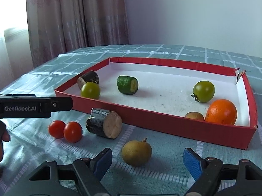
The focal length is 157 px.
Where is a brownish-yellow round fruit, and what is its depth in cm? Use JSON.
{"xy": [136, 152], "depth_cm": 14.6}
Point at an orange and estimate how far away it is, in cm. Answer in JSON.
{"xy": [221, 112], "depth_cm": 16.0}
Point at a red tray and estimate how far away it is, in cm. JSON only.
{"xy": [191, 130], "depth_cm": 17.0}
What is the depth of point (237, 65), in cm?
39.6
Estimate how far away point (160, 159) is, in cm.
16.2
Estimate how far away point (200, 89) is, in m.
0.231
